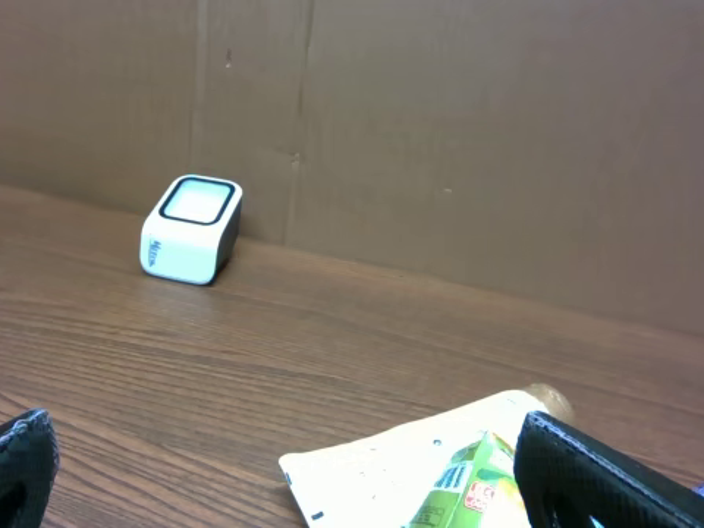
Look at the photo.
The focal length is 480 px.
Figure out whether the tube at (458,493) lies left or right of the hand. Answer: Right.
Range to the tube at (458,493)? Answer: 9.4 inches.
Looking at the wrist camera feed, what's the up/down separation between the tube at (458,493) and the gripper's pointing line? Answer: 5.3 inches down.
